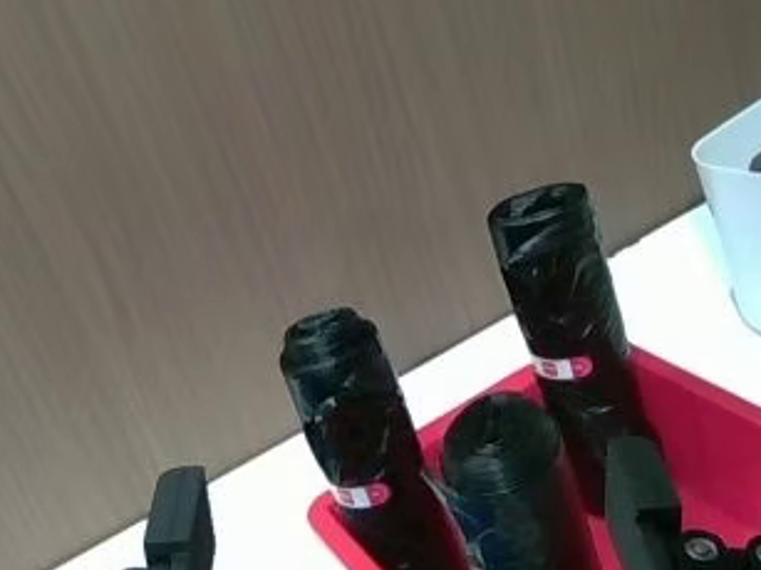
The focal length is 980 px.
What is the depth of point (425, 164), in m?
0.631
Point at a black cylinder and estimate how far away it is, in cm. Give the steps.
Location: (340, 375)
Opposite edges: (333, 495), (423, 461)
Apparent size = √((423 - 333)² + (495 - 461)²) = 96 px
Actual size ≈ 4.0 cm
Depth = focal length · actual size / apparent size = 980 · 4.0 / 96 = 40.8 cm
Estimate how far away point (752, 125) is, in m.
0.583
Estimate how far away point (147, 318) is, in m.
0.567
